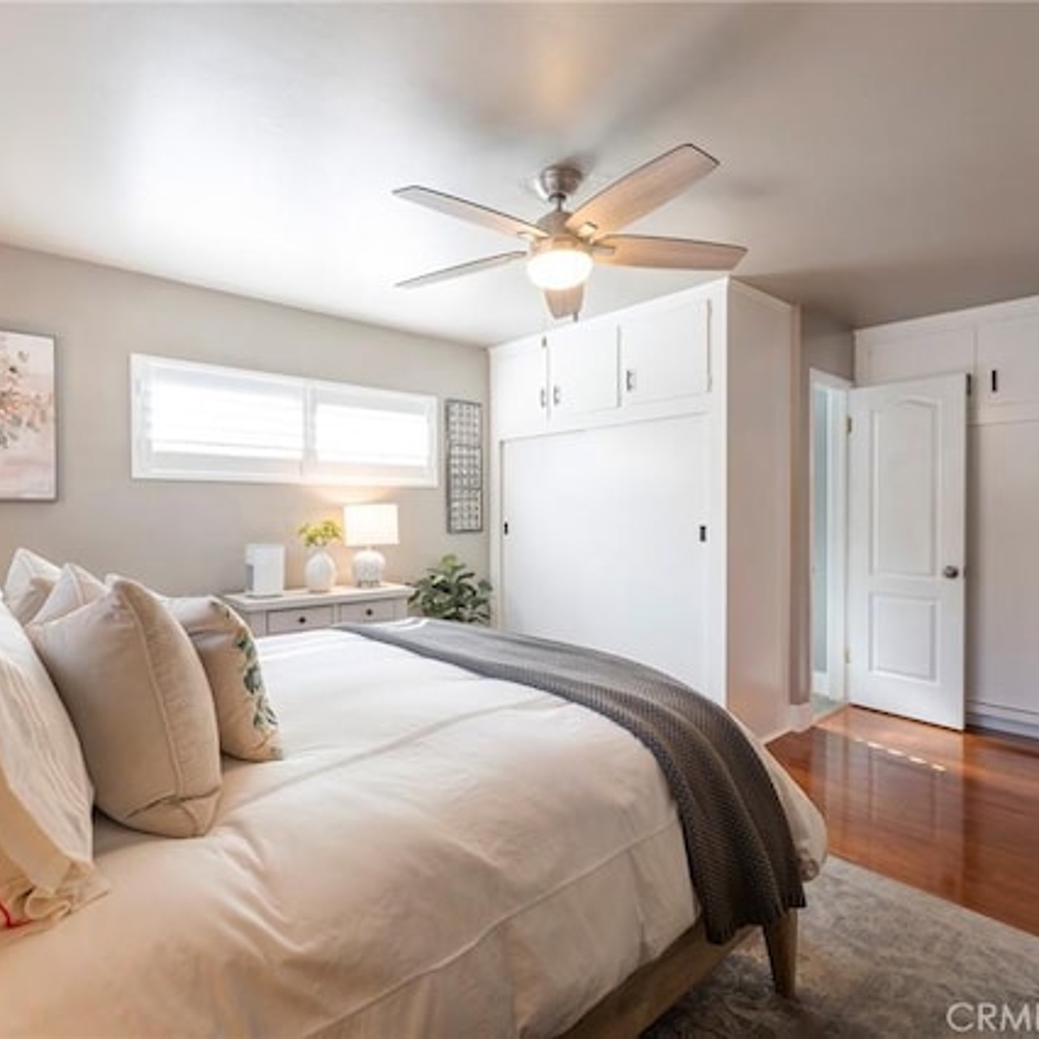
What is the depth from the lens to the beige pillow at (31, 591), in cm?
153.8
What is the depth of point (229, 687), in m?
1.32
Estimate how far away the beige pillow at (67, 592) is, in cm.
136.5
